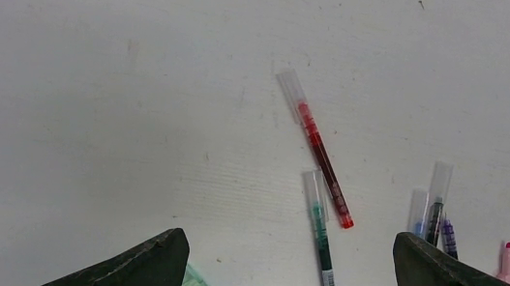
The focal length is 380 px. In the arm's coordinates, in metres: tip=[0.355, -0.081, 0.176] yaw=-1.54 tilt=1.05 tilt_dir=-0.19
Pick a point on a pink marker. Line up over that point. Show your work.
Pink marker: pixel (508, 256)
Spot straight below the gripper: (224, 241)
Error right in the image ≈ 0.283 m
Error up in the image ≈ -0.015 m
Image right, in the arm's axes = (cos(yaw), sin(yaw)) = (cos(-1.54), sin(-1.54)) = (0.031, -1.000)
Image up, in the arm's axes = (-sin(yaw), cos(yaw)) = (1.000, 0.031)
Move = error right · image right + error up · image up = 0.283 · (0.031, -1.000) + (-0.015) · (1.000, 0.031) = (-0.006, -0.283) m
New position = tip + move = (0.355, -0.081) + (-0.006, -0.283) = (0.349, -0.364) m
Distance to move = √((-0.006)² + (-0.283)²) = 0.283 m
Already lined up (within 0.02 m)? 0.283 ≥ 0.02, so no
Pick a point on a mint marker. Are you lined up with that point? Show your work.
Mint marker: pixel (313, 179)
Spot straight below the gripper: (224, 241)
Error right in the image ≈ 0.071 m
Error up in the image ≈ 0.052 m
Image right, in the arm's axes = (cos(yaw), sin(yaw)) = (cos(-1.54), sin(-1.54)) = (0.031, -1.000)
Image up, in the arm's axes = (-sin(yaw), cos(yaw)) = (1.000, 0.031)
Move = error right · image right + error up · image up = 0.071 · (0.031, -1.000) + 0.052 · (1.000, 0.031) = (0.054, -0.069) m
New position = tip + move = (0.355, -0.081) + (0.054, -0.069) = (0.409, -0.150) m
Distance to move = √(0.054² + (-0.069)²) = 0.088 m
Lined up (within 0.02 m)? 0.088 ≥ 0.02, so no
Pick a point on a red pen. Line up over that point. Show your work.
Red pen: pixel (288, 81)
Spot straight below the gripper: (224, 241)
Error right in the image ≈ 0.048 m
Error up in the image ≈ 0.134 m
Image right, in the arm's axes = (cos(yaw), sin(yaw)) = (cos(-1.54), sin(-1.54)) = (0.031, -1.000)
Image up, in the arm's axes = (-sin(yaw), cos(yaw)) = (1.000, 0.031)
Move = error right · image right + error up · image up = 0.048 · (0.031, -1.000) + 0.134 · (1.000, 0.031) = (0.135, -0.044) m
New position = tip + move = (0.355, -0.081) + (0.135, -0.044) = (0.490, -0.125) m
Distance to move = √(0.135² + (-0.044)²) = 0.142 m
Already lined up (within 0.02 m)? 0.142 ≥ 0.02, so no
